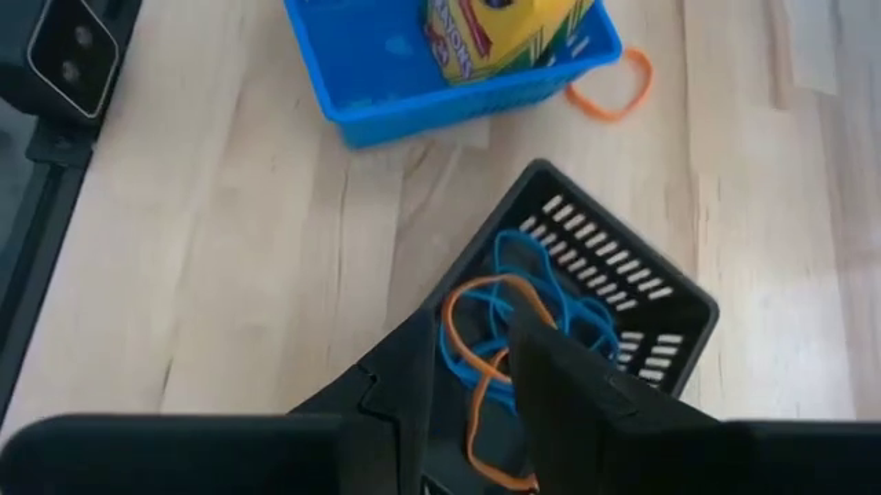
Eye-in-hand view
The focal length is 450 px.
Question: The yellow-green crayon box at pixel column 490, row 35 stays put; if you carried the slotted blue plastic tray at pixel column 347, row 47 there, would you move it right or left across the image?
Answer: right

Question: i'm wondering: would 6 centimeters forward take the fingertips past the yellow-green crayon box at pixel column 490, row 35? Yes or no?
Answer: No

